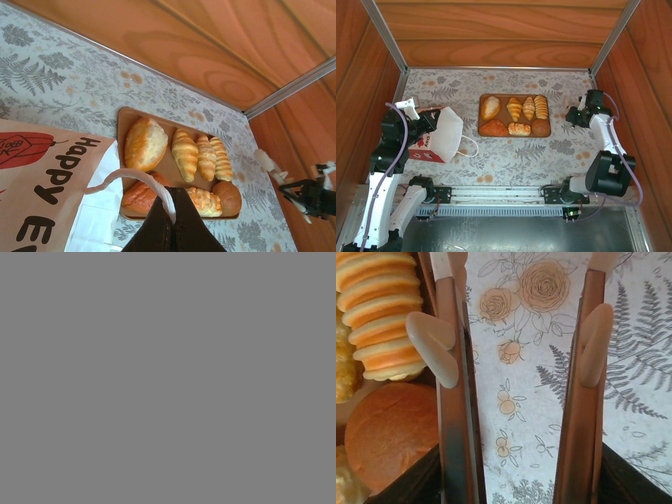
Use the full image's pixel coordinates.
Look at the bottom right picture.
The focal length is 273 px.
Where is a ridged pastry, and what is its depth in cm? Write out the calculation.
Location: (371, 289)
Edges: (337, 299), (419, 282)
Span in pixels = √((419 - 337)² + (299 - 282)²) = 84 px
Physical span ≈ 6.3 cm
Depth = focal length × physical span / span in pixels = 273 × 6.3 / 84 = 20.5 cm
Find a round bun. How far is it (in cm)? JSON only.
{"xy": [390, 432], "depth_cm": 18.9}
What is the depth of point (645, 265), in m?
0.190
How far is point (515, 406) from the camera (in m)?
0.216
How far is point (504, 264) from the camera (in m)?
0.216
